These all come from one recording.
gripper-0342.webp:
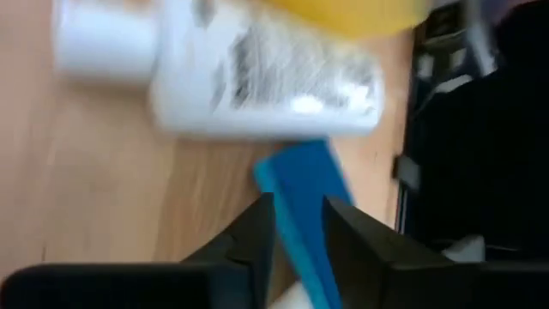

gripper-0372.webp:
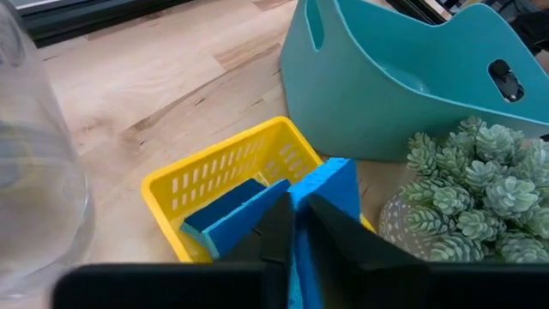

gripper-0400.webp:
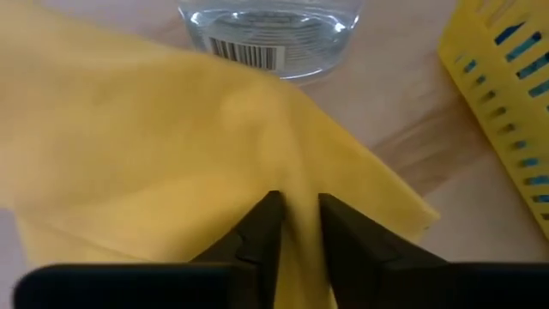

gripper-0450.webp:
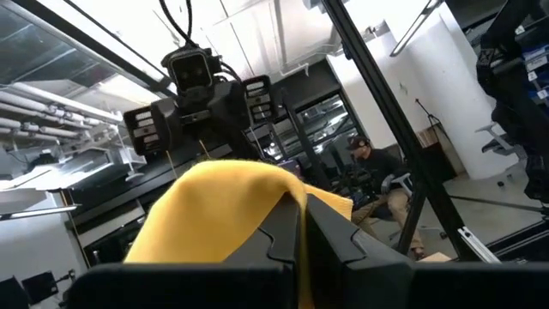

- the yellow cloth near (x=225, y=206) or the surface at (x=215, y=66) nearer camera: yellow cloth near (x=225, y=206)
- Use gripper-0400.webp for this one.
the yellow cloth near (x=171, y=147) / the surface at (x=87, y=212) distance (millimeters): 44
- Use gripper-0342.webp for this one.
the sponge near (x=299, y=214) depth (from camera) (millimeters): 154
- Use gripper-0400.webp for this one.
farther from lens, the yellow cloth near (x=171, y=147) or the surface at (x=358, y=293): yellow cloth near (x=171, y=147)
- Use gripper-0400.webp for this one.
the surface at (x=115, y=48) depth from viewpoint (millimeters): 127
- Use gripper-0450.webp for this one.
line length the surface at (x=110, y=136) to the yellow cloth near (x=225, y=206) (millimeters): 4305
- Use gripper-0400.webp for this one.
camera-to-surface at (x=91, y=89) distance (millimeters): 121
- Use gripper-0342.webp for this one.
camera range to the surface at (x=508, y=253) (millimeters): 705
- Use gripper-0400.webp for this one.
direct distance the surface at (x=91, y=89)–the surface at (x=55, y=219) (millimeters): 57
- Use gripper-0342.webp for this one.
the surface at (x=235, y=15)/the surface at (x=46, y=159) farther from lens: surface at (x=235, y=15)
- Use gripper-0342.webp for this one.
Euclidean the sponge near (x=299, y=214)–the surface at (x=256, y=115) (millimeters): 60
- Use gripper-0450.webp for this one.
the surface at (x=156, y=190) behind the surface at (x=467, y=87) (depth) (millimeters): 1149
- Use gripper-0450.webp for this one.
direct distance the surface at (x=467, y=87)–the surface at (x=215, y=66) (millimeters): 4263
